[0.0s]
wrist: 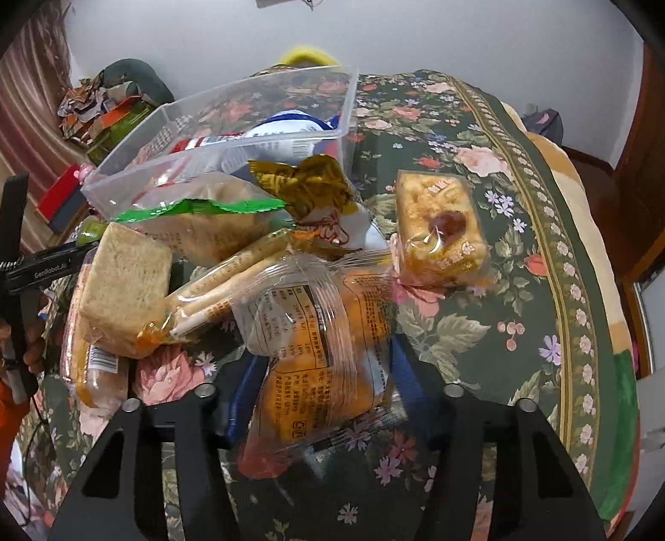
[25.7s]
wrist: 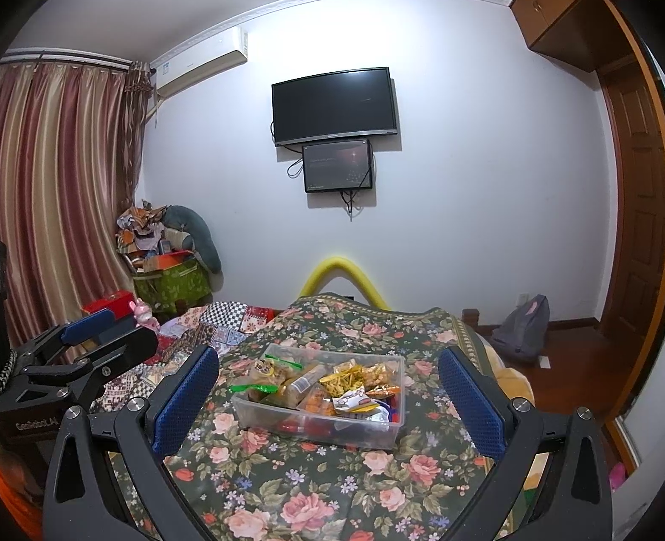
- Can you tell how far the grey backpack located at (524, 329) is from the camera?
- The distance between the lens and the grey backpack located at (524, 329) is 113.0 centimeters.
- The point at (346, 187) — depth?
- Relative to the camera, the point at (346, 187) sits at a depth of 141.2 centimeters.
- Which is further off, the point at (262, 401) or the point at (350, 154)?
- Of the two, the point at (262, 401) and the point at (350, 154), the farther is the point at (350, 154).
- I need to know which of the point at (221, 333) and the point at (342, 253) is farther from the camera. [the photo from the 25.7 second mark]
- From the camera's viewpoint, the farther of the point at (221, 333) and the point at (342, 253) is the point at (342, 253).
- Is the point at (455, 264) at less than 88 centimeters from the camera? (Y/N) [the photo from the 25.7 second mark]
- N.
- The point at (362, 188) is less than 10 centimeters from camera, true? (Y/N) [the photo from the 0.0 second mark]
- N.
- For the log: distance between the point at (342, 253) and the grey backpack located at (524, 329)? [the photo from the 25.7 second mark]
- The segment joining the point at (342, 253) and the grey backpack located at (524, 329) has a length of 117.4 centimeters.
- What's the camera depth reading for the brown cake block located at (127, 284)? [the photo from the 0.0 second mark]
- The depth of the brown cake block located at (127, 284) is 12.0 centimeters.
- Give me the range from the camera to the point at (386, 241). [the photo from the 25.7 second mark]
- The distance between the lens and the point at (386, 241) is 152.5 centimeters.
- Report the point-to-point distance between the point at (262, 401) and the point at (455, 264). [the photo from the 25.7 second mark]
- Measured in 3D, the distance from the point at (262, 401) to the point at (455, 264) is 142.1 centimeters.
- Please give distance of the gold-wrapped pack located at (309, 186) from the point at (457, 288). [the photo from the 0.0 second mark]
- From the gold-wrapped pack located at (309, 186) to the point at (457, 288) it is 9.8 centimeters.
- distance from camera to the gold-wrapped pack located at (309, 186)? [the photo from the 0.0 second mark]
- The distance between the lens and the gold-wrapped pack located at (309, 186) is 11.2 centimeters.
